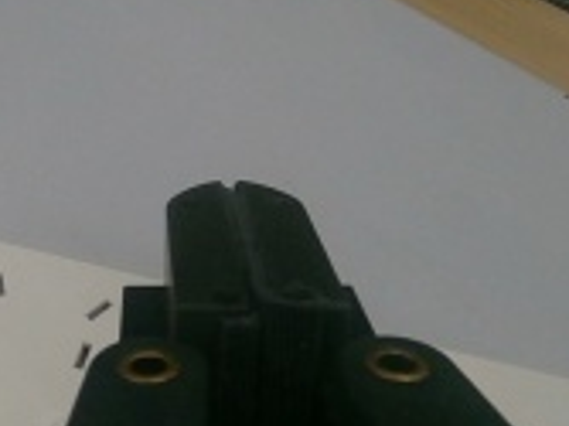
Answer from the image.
The camera is separated from the spot at pixel (117, 386) by 0.067m.
Relative to the camera, the spot at pixel (137, 189) sits at a depth of 0.266m.
Straight-line distance, the spot at pixel (529, 318) to the spot at pixel (311, 195): 0.082m.
Measured from the camera, the spot at pixel (529, 318) is 0.259m away.
The segment joining the spot at pixel (168, 400) and the spot at pixel (137, 189) has a length of 0.206m.
For the spot at pixel (168, 400) versus the spot at pixel (311, 195), the deeper object is the spot at pixel (311, 195).
The spot at pixel (424, 366) is at a depth of 0.075m.
